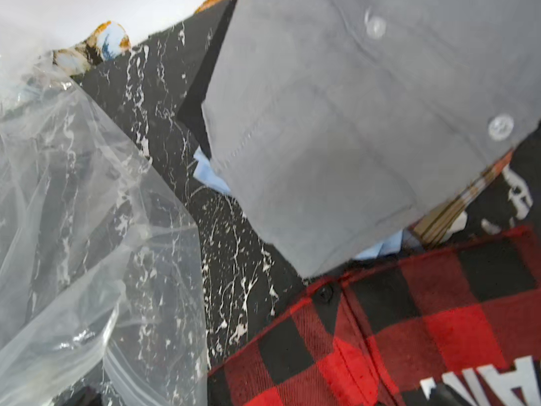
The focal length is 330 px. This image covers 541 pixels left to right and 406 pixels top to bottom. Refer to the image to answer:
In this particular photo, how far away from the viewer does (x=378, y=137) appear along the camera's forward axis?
188 millimetres

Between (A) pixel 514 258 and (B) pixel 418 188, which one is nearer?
(B) pixel 418 188

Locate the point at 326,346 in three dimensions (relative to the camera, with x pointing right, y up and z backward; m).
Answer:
(0.045, -0.108, -0.264)

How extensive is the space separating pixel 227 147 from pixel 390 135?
10.4cm

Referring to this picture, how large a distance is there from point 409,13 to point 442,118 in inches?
2.43

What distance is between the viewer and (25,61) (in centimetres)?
55.8

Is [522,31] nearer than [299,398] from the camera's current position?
Yes

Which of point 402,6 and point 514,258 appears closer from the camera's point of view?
point 402,6

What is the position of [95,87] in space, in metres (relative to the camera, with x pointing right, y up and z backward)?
(-0.278, 0.171, -0.530)

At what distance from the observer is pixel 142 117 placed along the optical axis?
463mm

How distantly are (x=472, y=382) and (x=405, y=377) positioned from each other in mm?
41

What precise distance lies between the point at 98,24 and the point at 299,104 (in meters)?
0.479

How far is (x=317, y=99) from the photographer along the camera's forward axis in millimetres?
192

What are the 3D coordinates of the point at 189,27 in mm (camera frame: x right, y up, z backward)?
(-116, 234, -482)

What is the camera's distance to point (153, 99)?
465 millimetres

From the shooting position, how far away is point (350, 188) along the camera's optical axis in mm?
197

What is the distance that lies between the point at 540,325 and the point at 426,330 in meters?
0.072

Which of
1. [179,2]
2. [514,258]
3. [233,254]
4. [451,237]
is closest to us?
[514,258]

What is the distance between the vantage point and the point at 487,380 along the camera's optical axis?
0.217 metres

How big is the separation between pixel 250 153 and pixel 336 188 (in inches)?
2.26

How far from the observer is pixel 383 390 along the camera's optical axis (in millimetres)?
236

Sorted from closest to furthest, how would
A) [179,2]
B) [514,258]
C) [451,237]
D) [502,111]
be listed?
[502,111], [514,258], [451,237], [179,2]

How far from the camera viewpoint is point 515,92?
17.9cm
